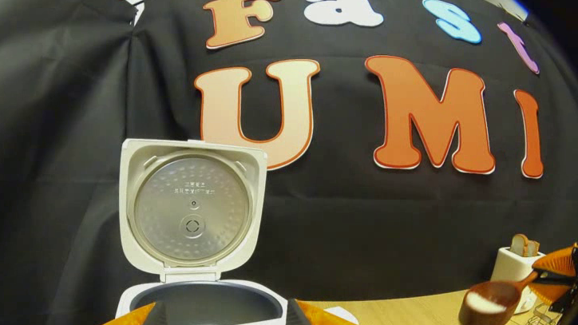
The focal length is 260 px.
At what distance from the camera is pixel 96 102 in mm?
586

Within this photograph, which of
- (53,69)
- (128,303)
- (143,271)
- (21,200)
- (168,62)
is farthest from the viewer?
(168,62)

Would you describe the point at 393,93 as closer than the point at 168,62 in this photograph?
Yes

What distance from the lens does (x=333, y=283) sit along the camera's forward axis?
579 mm

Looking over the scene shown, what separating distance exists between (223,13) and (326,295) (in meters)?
1.00

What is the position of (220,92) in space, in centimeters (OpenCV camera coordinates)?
(-17.1, -21.7, 64.3)

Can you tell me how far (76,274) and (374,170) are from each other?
77.3cm

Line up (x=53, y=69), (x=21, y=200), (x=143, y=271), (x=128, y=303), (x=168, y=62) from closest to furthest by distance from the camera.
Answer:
(x=128, y=303), (x=21, y=200), (x=53, y=69), (x=143, y=271), (x=168, y=62)

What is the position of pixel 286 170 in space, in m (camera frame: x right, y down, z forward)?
(-0.006, 0.021, 0.587)

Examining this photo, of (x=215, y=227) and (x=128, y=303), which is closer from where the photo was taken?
(x=128, y=303)

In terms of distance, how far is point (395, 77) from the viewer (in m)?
0.55

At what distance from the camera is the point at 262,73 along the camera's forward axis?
62.7 centimetres

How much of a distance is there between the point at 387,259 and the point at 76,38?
114.0 cm

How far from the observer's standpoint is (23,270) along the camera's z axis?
27.4 centimetres

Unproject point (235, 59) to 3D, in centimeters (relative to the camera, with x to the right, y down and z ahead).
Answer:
(-13.0, -33.1, 65.3)

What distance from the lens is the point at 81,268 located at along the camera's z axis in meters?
0.42

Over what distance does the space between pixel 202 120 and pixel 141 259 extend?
440 millimetres

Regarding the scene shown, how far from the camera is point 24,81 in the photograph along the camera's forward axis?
13.09 inches

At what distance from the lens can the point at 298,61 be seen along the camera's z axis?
23.86 inches

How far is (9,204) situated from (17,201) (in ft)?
0.08

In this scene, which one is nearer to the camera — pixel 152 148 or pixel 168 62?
pixel 152 148

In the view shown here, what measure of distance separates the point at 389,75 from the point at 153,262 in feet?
2.17

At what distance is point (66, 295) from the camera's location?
0.36m
